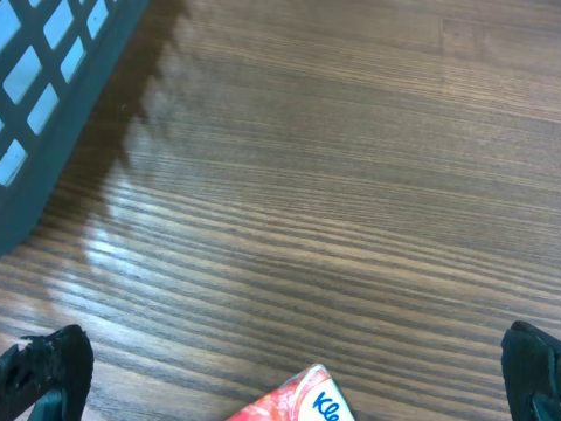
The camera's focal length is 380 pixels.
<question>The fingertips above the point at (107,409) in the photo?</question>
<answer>yes</answer>
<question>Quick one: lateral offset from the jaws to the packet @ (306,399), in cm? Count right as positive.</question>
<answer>0.1</answer>
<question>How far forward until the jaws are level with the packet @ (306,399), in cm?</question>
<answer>3.8</answer>
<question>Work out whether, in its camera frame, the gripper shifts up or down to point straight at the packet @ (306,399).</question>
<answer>down</answer>
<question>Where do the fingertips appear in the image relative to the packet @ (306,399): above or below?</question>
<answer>above</answer>
